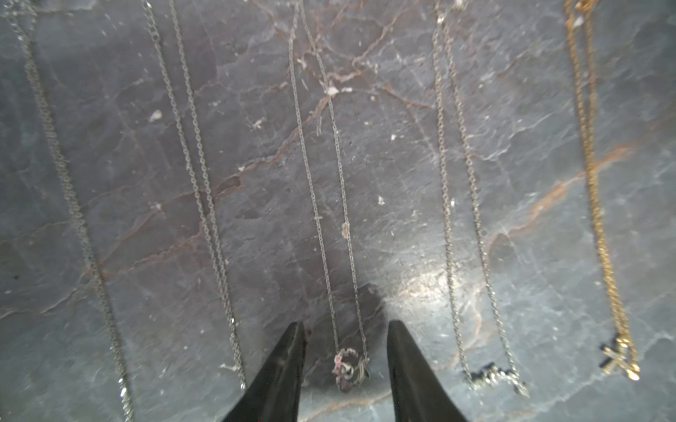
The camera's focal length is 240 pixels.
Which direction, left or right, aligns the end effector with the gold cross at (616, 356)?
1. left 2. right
2.

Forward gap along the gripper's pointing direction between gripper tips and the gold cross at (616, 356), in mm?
6 mm.

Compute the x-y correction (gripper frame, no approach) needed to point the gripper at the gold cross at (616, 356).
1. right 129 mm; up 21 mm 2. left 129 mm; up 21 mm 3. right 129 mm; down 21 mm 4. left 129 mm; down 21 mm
3.

